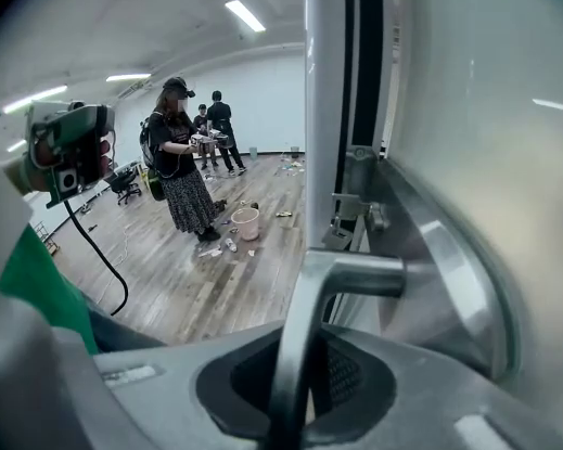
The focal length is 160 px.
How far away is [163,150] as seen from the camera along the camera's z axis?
1.219m

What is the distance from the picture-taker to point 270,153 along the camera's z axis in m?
3.986

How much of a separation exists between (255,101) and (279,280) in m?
3.977

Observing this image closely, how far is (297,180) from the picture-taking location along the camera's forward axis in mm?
2594

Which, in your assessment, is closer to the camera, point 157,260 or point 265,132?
point 157,260

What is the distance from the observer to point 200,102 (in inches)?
139.69

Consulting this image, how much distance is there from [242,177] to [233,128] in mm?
1873

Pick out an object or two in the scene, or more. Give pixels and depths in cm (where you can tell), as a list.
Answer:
- dark skirt (187, 201): 149.3 cm
- lever handle (304, 317)
- round plate (464, 286)

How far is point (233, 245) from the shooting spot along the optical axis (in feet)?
5.145

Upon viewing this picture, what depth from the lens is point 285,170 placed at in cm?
300.3

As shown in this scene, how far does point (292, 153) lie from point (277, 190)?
75.60 inches

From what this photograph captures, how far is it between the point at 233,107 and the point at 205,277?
3.985 meters

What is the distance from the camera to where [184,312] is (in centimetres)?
110.2

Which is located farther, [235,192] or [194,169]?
[235,192]

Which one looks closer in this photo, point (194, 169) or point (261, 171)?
point (194, 169)

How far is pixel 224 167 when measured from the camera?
3517mm

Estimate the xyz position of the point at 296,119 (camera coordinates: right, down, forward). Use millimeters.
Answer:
(283, -2392, 3372)

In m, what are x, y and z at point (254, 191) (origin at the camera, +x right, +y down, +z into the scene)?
(-0.408, -0.500, 2.430)
